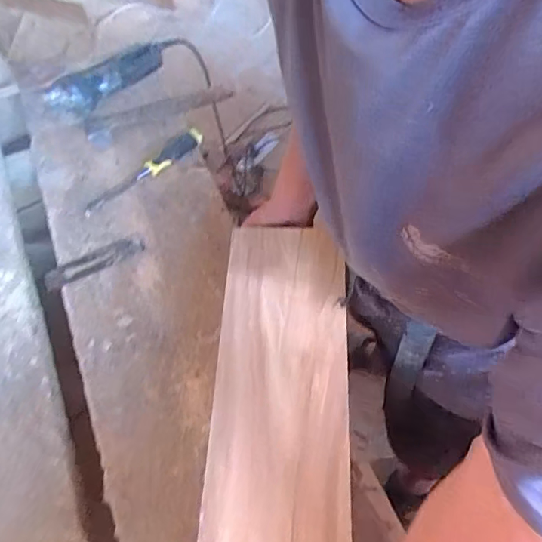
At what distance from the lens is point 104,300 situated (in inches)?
29.66

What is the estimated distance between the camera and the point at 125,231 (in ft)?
2.685

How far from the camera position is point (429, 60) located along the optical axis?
185mm

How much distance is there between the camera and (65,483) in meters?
0.636

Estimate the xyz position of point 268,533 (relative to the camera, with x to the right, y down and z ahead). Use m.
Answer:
(-0.003, 0.258, 0.456)

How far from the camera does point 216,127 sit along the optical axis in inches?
63.84

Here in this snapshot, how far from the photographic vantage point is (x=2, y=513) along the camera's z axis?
612 millimetres

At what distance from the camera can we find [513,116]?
0.572ft

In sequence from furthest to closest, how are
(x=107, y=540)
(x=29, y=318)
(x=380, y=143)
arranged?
(x=29, y=318), (x=107, y=540), (x=380, y=143)

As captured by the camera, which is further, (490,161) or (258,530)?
(258,530)

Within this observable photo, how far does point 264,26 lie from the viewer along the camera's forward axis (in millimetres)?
2045

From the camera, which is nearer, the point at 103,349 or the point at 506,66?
the point at 506,66

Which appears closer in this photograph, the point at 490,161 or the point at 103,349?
the point at 490,161

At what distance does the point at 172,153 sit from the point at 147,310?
323 millimetres

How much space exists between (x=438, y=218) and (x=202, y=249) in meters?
0.583

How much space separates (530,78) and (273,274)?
1.460 ft

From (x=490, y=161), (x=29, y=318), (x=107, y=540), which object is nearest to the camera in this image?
(x=490, y=161)

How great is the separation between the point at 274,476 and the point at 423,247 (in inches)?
12.52

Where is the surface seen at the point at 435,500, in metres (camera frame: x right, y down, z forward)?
(0.114, 0.160, 0.323)

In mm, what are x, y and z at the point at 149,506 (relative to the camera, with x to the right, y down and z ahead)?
(-160, 309, 609)

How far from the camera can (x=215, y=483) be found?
18.87 inches

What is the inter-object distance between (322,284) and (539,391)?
38.7 centimetres
